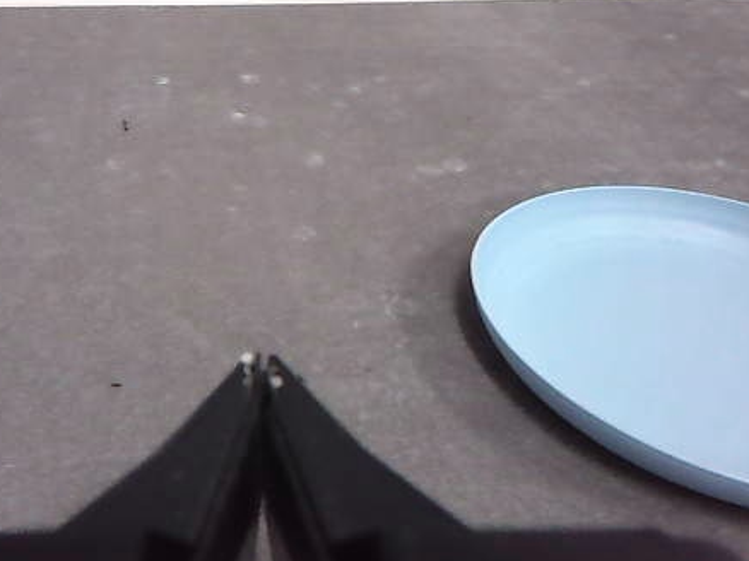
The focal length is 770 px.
| the plate located at (660, 327) side relative to gripper (left/right) | right |
| gripper approach distance the plate located at (660, 327) | 18.4 centimeters |
